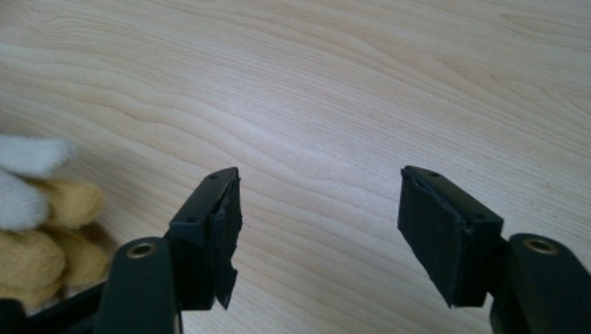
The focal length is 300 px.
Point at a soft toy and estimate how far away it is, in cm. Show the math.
Position in the image: (52, 260)
Edge pixels: (53, 139), (53, 294)
Size in pixels = 294 - 139 = 155 px
Actual size ≈ 8.2 cm
Distance = focal length · actual size / size in pixels = 300 · 8.2 / 155 = 15.9 cm
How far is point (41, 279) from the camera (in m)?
0.145
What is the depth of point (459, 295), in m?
0.072
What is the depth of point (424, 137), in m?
0.183
